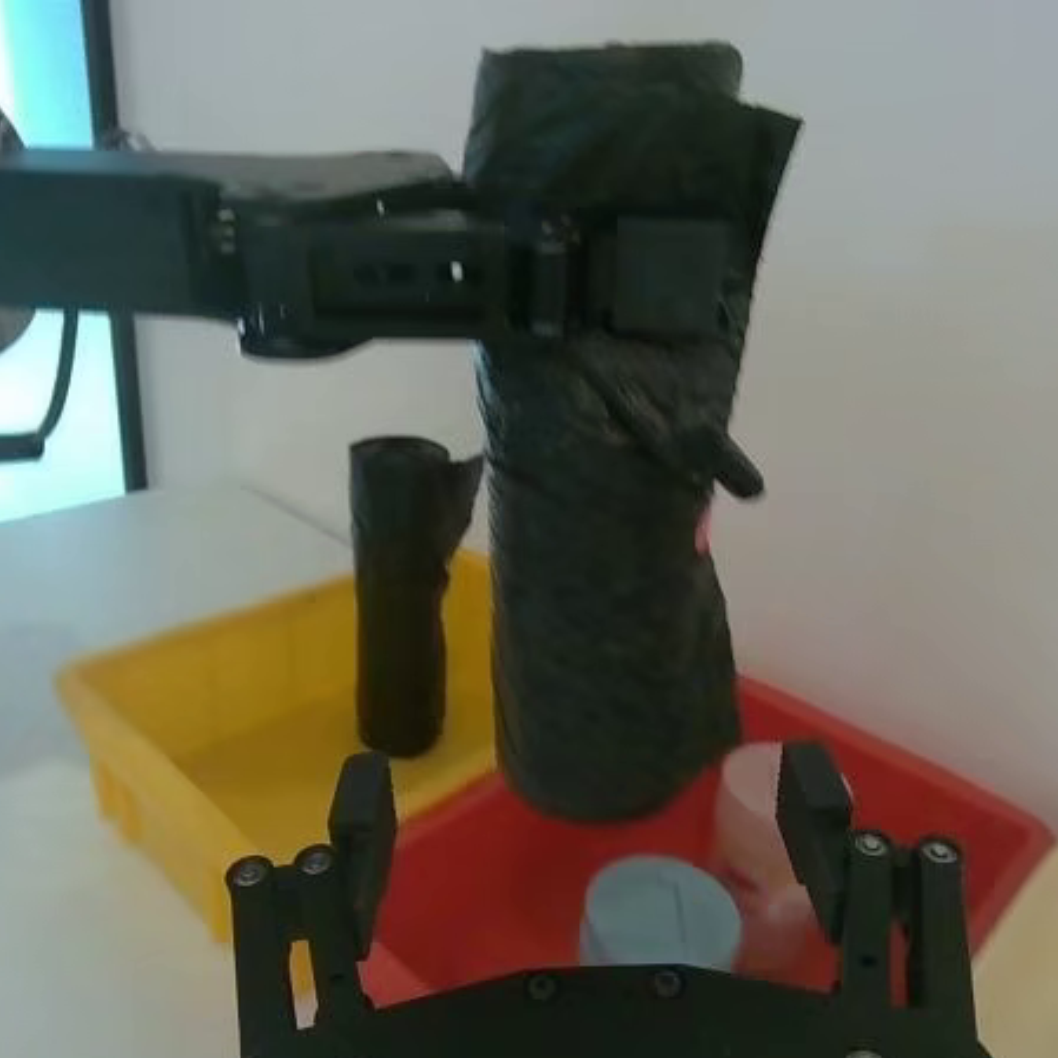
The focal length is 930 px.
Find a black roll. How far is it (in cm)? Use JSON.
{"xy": [408, 493], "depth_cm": 42.0}
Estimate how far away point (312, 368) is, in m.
0.707
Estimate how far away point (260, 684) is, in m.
0.488
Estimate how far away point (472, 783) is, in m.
0.365
